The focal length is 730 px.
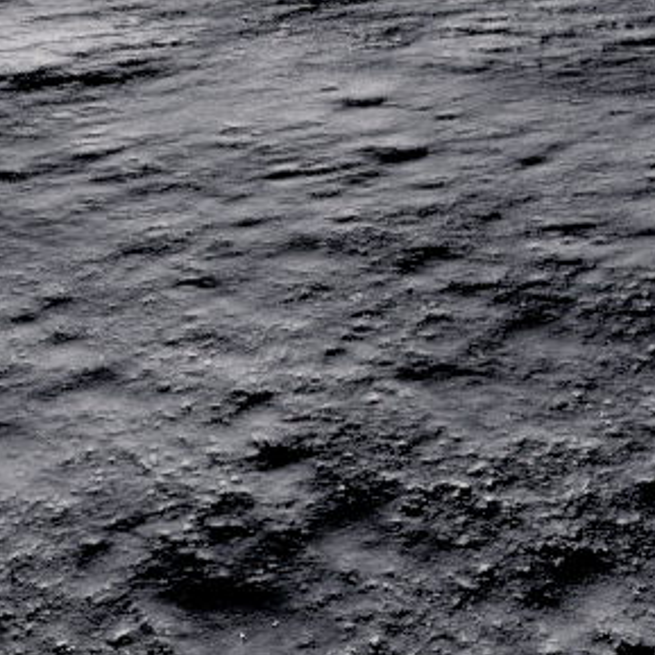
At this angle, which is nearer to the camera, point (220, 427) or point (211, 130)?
point (220, 427)

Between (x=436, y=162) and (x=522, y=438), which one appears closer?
(x=522, y=438)

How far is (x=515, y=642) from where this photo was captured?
6283 millimetres

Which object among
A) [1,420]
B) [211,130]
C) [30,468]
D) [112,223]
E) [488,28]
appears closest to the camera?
[30,468]

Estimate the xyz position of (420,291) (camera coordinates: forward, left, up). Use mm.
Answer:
(10847, -1280, 431)

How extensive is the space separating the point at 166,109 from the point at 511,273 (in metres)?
10.7

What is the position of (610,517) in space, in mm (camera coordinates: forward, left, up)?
(7377, -2806, -1953)

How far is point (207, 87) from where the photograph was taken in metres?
19.3

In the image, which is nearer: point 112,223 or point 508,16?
point 112,223

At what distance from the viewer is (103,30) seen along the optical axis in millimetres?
25452

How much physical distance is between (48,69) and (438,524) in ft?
66.7

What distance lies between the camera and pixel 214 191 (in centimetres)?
1414

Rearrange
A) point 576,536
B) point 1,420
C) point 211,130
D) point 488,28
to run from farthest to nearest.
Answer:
point 488,28
point 211,130
point 1,420
point 576,536

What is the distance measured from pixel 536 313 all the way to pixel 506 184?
12.2 ft

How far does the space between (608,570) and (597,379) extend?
282cm

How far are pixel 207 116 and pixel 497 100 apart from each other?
6.37 metres

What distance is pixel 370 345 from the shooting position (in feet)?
32.4

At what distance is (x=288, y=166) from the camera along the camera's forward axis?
14.8 meters

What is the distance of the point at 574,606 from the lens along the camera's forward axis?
6.57 metres

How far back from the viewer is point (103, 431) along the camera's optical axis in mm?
8602

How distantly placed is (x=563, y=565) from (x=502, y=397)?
2443mm

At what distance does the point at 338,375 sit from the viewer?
9376 millimetres

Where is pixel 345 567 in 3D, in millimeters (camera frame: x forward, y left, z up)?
(6912, -170, -2387)
